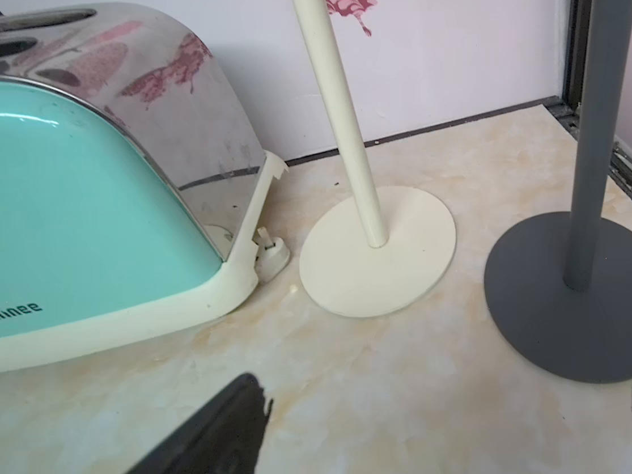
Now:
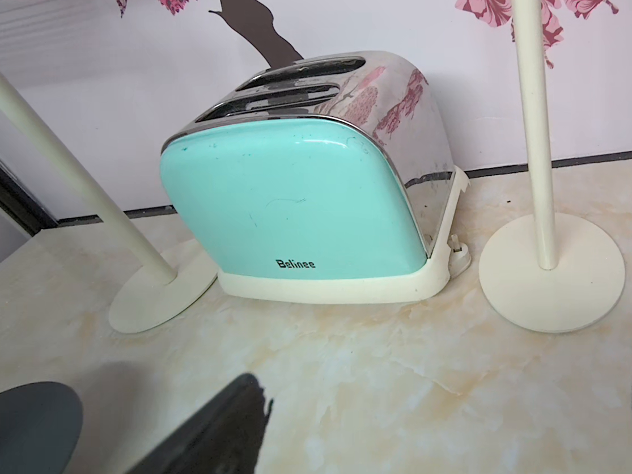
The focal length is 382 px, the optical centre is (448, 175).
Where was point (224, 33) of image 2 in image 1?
out of view
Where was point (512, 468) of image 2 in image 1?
out of view
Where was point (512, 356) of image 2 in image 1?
[338, 354]
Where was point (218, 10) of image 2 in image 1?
out of view
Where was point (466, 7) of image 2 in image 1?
out of view
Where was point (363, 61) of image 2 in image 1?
[95, 12]
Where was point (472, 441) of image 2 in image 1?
[288, 473]
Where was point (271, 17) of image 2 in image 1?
out of view
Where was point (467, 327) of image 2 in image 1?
[284, 335]
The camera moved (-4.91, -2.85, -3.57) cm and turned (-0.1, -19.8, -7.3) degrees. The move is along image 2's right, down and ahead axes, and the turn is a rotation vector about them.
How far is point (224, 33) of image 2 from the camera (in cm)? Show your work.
Match in image 1: out of view, so can't triangulate
Depth by eye ≈ 50.7 cm
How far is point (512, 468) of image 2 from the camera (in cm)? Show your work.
Match in image 1: out of view, so can't triangulate
Depth by eye ≈ 26.1 cm
